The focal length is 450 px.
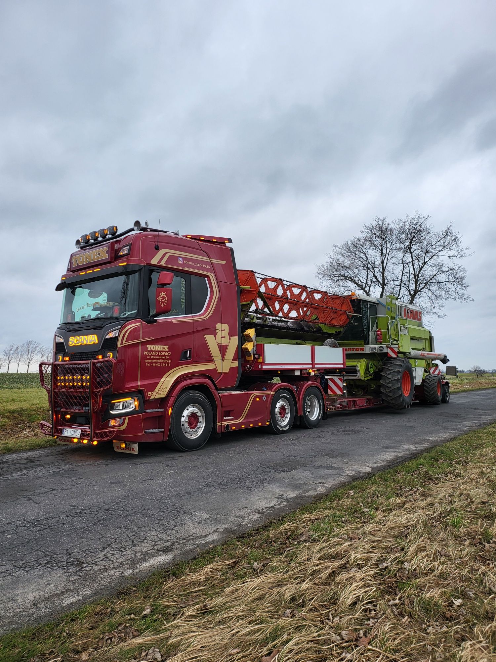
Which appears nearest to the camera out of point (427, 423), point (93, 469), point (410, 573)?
point (410, 573)

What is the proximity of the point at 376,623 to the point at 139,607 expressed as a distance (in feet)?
4.57

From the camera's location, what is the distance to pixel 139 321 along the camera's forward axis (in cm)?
696

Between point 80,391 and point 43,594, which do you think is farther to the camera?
point 80,391

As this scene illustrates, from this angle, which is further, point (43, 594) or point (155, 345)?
point (155, 345)

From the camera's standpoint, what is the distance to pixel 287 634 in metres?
2.25

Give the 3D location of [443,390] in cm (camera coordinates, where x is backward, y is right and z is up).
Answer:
(-1738, 760, -231)

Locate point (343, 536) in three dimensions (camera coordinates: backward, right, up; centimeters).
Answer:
(-356, 76, -164)

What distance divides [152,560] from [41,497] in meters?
2.25

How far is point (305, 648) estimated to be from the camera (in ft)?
7.11

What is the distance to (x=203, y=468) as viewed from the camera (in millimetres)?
6332

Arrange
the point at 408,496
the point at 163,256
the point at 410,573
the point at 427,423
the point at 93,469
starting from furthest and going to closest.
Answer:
the point at 427,423 > the point at 163,256 > the point at 93,469 > the point at 408,496 > the point at 410,573

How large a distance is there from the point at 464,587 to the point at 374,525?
1.07 metres

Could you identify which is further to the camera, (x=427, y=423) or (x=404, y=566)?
(x=427, y=423)

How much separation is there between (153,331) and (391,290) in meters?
27.2

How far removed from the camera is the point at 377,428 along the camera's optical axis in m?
10.5

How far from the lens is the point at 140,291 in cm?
709

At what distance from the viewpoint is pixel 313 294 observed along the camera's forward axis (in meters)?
12.0

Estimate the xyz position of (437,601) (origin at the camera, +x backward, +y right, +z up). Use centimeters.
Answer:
(-255, 109, -155)

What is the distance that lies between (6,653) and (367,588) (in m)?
2.01

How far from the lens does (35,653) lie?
231 cm

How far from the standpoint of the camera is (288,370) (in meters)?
10.4

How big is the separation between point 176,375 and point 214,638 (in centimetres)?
536
